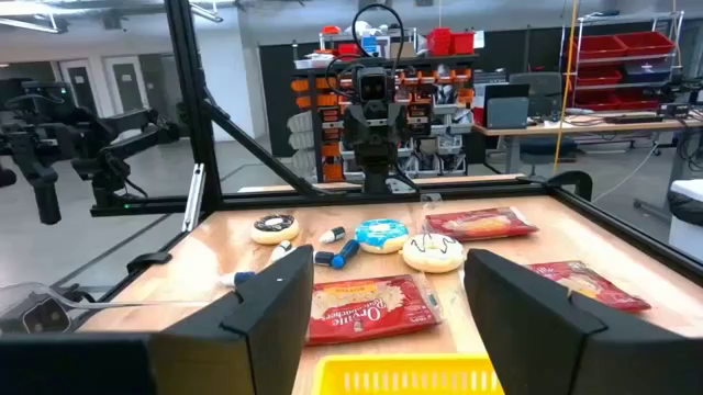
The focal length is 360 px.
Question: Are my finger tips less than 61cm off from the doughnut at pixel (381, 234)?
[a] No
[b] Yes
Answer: b

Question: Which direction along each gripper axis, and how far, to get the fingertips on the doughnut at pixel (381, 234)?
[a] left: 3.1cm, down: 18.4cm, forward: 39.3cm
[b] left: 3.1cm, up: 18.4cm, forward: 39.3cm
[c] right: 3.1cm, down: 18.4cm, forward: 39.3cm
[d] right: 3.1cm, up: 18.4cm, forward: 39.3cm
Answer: c

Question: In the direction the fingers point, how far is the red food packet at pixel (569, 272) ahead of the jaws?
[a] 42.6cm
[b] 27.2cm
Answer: b

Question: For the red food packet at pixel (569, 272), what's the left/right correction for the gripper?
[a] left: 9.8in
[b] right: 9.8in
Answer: b

